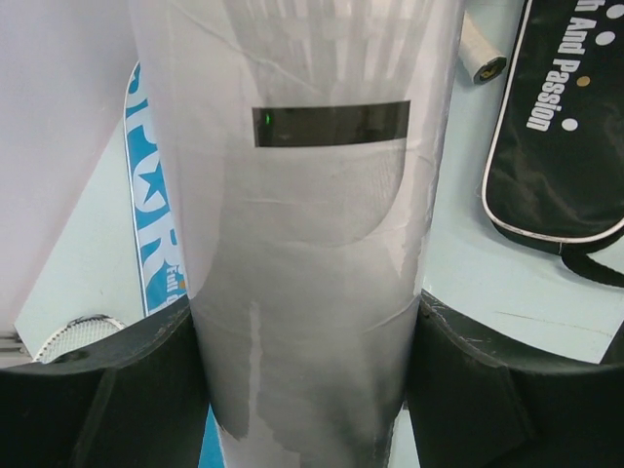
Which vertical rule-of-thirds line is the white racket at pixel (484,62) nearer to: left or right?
Right.
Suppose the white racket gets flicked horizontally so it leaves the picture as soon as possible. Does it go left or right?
Right.
